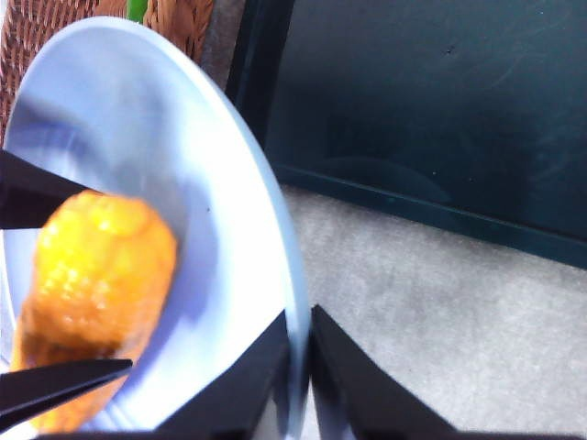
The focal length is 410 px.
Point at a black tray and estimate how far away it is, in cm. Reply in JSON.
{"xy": [432, 109], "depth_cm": 20.3}
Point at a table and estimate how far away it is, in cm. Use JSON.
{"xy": [414, 302], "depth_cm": 20.4}
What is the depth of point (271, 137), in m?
0.256
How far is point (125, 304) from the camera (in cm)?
12.6
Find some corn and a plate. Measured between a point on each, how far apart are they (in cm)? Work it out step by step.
Corn: at (92, 293), depth ~ 12.1 cm
Plate: at (229, 173), depth ~ 13.0 cm
Offset across the image ~ 5.3 cm
Depth offset = 13.0 - 12.1 = 0.9 cm
Total distance = sqrt(offset across the image**2 + depth offset**2) = sqrt(5.3**2 + 0.9**2) = 5.4 cm
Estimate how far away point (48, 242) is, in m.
0.121
